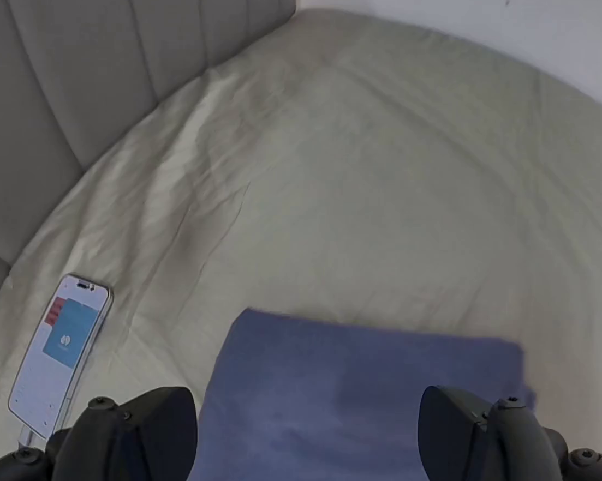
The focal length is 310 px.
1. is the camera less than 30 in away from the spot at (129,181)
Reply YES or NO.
YES
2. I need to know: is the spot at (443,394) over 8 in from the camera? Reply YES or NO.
NO
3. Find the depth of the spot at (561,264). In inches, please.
11.1 in
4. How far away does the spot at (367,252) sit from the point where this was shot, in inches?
11.5 in
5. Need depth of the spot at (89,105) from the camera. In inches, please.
13.0 in
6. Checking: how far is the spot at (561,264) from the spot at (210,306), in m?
0.390 m
